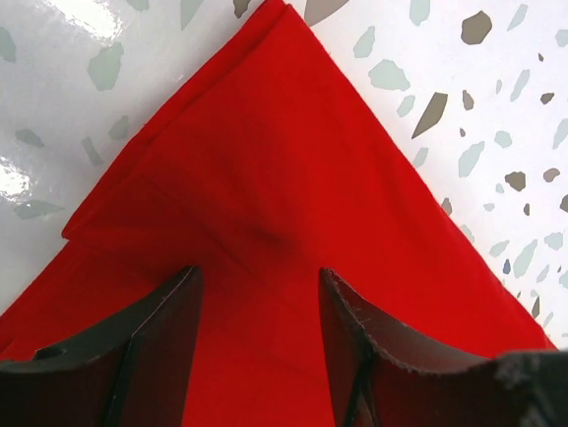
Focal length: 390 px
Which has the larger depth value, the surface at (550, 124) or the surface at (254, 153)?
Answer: the surface at (550, 124)
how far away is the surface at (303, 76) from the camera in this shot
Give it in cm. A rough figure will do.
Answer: around 15 centimetres
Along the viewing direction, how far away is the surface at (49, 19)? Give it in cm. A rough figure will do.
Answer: around 12 centimetres
